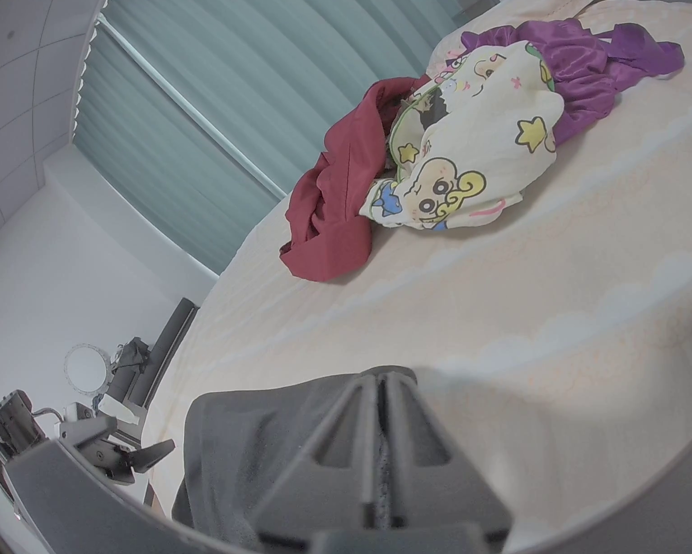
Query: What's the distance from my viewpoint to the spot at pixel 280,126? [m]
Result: Its depth is about 1.368 meters.
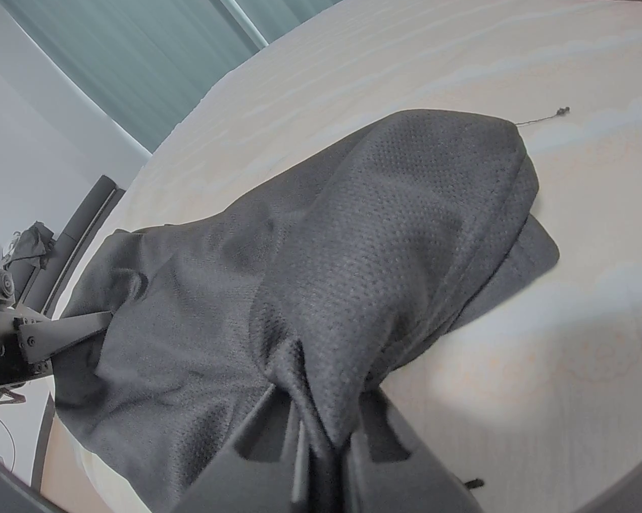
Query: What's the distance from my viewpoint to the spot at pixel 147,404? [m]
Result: Its depth is about 0.111 meters.
